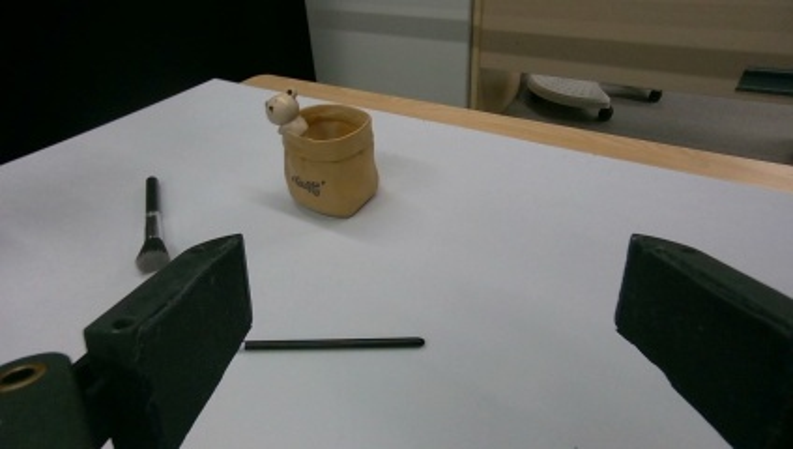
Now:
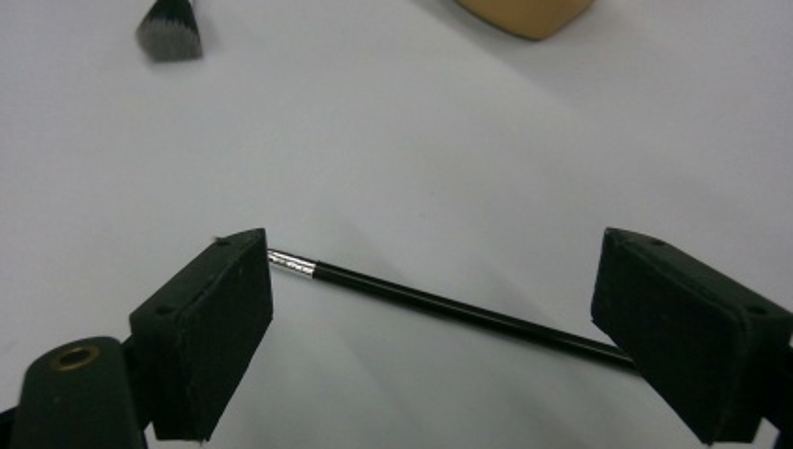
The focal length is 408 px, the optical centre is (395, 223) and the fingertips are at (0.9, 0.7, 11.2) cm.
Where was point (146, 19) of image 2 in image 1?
[141, 253]
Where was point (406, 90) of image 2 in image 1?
[285, 255]
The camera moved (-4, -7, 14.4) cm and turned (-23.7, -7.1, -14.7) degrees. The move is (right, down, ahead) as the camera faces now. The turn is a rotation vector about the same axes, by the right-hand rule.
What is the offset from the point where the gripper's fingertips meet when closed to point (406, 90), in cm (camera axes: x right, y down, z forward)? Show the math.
In image 1: (285, 255)
Lens distortion: small
Without the rotation = (285, 255) rotated by (23.7, 7.1, 14.7) degrees = (350, 59)
Disparity in x = 350 - 406 = -56 px
Pixels from centre = 350 - 395 = -45 px
Depth = (focal length × move right - pixels from centre × move ahead) / disparity = (408 × (-4) - (-45) × 14.4) / (-56) = (-1632 - (-648)) / (-56) = -984 / (-56) = 17.6 cm
Right of the camera = (x - centre x) × depth / focal length = (406 - 395) × 17.6 / 408 = 0.5 cm
Down from the camera = (y - centre y) × depth / focal length = (90 - 223) × 17.6 / 408 = -5.7 cm
Offset = (right, down, depth) - fingertips = (0.5, -5.7, 17.6) - (0.9, 0.7, 11.2) = (-0.4, -6.4, 6.4) cm
Between the fingers? no
